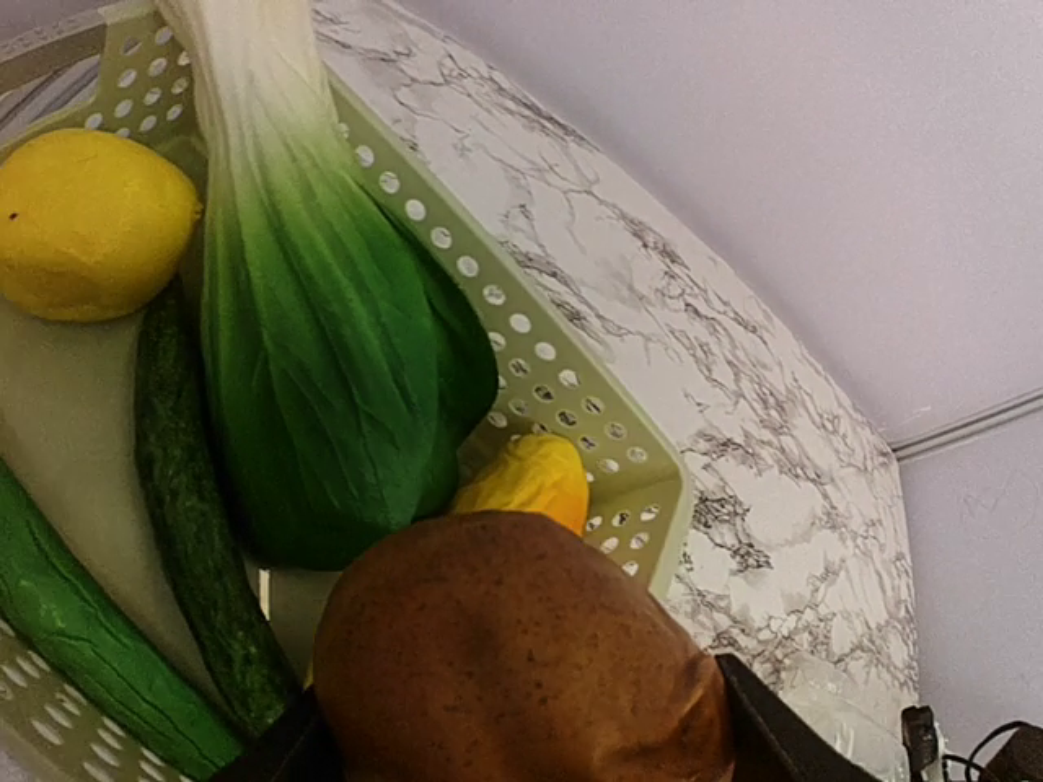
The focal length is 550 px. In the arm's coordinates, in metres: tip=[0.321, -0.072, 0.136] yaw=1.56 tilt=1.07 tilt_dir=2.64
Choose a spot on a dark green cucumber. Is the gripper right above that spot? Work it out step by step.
Dark green cucumber: pixel (245, 658)
Going straight down, the gripper lands at: (537, 687)
Offset right in the picture: about -0.034 m
Offset up in the picture: about -0.001 m
Picture right, in the arm's axes = (cos(yaw), sin(yaw)) = (cos(1.56), sin(1.56)) = (0.011, 1.000)
Picture up, in the arm's axes = (-sin(yaw), cos(yaw)) = (-1.000, 0.011)
Move = offset right * picture right + offset up * picture up = -0.034 * (0.011, 1.000) + (-0.001) * (-1.000, 0.011) = (0.001, -0.034) m
Goal = tip + move = (0.321, -0.072) + (0.001, -0.034) = (0.322, -0.106) m
Distance to move = sqrt(0.001^2 + (-0.034)^2) = 0.034 m
Lined up (within 0.02 m)? 0.034 >= 0.02, so no
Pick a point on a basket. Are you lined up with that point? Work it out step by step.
Basket: pixel (556, 390)
Going straight down, the gripper lands at: (537, 687)
Offset right in the picture: about 0.067 m
Offset up in the picture: about 0.110 m
Picture right, in the arm's axes = (cos(yaw), sin(yaw)) = (cos(1.56), sin(1.56)) = (0.011, 1.000)
Picture up, in the arm's axes = (-sin(yaw), cos(yaw)) = (-1.000, 0.011)
Move = offset right * picture right + offset up * picture up = 0.067 * (0.011, 1.000) + 0.110 * (-1.000, 0.011) = (-0.109, 0.068) m
Goal = tip + move = (0.321, -0.072) + (-0.109, 0.068) = (0.212, -0.004) m
Distance to move = sqrt((-0.109)^2 + 0.068^2) = 0.128 m
Lined up (within 0.02 m)? 0.128 >= 0.02, so no
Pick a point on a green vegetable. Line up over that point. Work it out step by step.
Green vegetable: pixel (349, 359)
Going straight down, the gripper lands at: (537, 687)
Offset right in the picture: about -0.022 m
Offset up in the picture: about 0.090 m
Picture right, in the arm's axes = (cos(yaw), sin(yaw)) = (cos(1.56), sin(1.56)) = (0.011, 1.000)
Picture up, in the arm's axes = (-sin(yaw), cos(yaw)) = (-1.000, 0.011)
Move = offset right * picture right + offset up * picture up = -0.022 * (0.011, 1.000) + 0.090 * (-1.000, 0.011) = (-0.090, -0.021) m
Goal = tip + move = (0.321, -0.072) + (-0.090, -0.021) = (0.231, -0.093) m
Distance to move = sqrt((-0.090)^2 + (-0.021)^2) = 0.092 m
Lined up before moving (within 0.02 m)? 0.092 >= 0.02, so no
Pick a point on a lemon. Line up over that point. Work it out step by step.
Lemon: pixel (100, 215)
Going straight down, the gripper lands at: (537, 687)
Offset right in the picture: about -0.112 m
Offset up in the picture: about 0.113 m
Picture right, in the arm's axes = (cos(yaw), sin(yaw)) = (cos(1.56), sin(1.56)) = (0.011, 1.000)
Picture up, in the arm's axes = (-sin(yaw), cos(yaw)) = (-1.000, 0.011)
Move = offset right * picture right + offset up * picture up = -0.112 * (0.011, 1.000) + 0.113 * (-1.000, 0.011) = (-0.114, -0.111) m
Goal = tip + move = (0.321, -0.072) + (-0.114, -0.111) = (0.207, -0.183) m
Distance to move = sqrt((-0.114)^2 + (-0.111)^2) = 0.159 m
Lined up before moving (within 0.02 m)? 0.159 >= 0.02, so no
